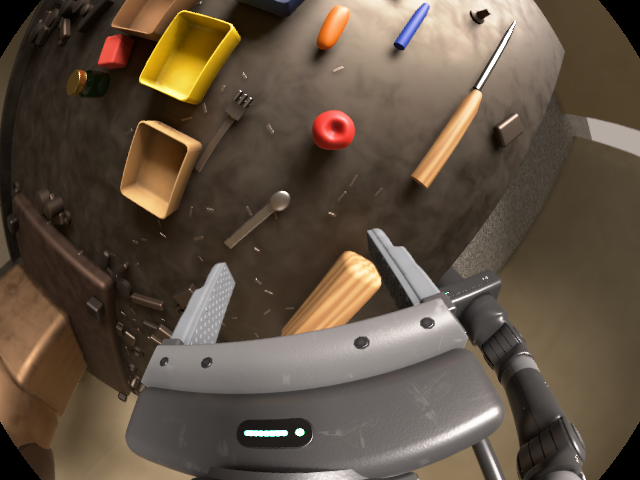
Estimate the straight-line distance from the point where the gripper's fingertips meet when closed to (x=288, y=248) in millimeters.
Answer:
242

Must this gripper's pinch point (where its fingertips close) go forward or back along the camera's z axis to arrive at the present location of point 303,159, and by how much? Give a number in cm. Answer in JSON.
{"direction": "forward", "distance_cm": 17.3}

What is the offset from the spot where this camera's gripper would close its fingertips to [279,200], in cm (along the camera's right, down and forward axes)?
(-4.7, -7.5, 18.4)

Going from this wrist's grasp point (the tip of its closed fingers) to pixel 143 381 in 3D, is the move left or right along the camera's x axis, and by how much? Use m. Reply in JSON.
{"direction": "left", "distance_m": 0.047}

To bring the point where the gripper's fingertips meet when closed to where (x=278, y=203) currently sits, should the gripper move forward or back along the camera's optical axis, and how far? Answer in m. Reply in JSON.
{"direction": "forward", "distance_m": 0.186}

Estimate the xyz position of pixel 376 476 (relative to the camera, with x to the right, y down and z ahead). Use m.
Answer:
(0.012, 0.049, 0.026)

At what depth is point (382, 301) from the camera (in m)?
0.47

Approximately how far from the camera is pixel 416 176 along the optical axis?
1.065 ft

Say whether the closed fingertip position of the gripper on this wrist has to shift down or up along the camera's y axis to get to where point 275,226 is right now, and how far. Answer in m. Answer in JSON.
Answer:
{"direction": "up", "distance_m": 0.036}

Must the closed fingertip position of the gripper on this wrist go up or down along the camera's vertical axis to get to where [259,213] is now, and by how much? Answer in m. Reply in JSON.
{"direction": "up", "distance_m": 0.057}

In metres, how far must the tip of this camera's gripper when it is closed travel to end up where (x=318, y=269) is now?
0.27

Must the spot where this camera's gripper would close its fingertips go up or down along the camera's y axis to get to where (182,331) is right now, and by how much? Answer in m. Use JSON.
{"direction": "down", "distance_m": 0.032}

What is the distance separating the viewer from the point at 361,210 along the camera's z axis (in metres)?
0.37

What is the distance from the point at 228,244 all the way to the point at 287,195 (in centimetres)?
14.0

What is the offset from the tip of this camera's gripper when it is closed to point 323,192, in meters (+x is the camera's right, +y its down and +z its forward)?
(0.022, -0.090, 0.199)

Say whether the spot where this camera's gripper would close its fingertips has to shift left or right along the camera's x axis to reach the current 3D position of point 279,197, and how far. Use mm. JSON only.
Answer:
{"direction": "left", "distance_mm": 46}

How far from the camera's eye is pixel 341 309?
36.9 cm

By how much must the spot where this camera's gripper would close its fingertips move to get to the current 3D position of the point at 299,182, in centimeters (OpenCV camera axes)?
(-1.6, -10.4, 18.8)

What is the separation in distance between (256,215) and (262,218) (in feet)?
0.04

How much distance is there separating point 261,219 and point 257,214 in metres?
0.01
